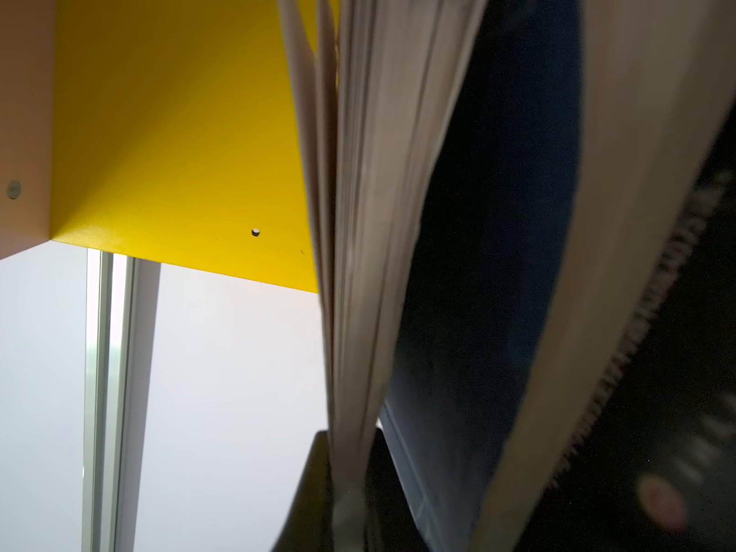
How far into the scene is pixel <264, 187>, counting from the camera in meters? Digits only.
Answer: 0.219
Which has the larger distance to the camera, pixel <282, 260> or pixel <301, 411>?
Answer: pixel <301, 411>
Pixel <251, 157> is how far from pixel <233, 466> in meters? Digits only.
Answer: 0.369
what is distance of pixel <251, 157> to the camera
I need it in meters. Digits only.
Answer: 0.210
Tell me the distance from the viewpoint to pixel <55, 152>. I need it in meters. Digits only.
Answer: 0.178
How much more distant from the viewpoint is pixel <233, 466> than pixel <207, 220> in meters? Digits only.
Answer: 0.176
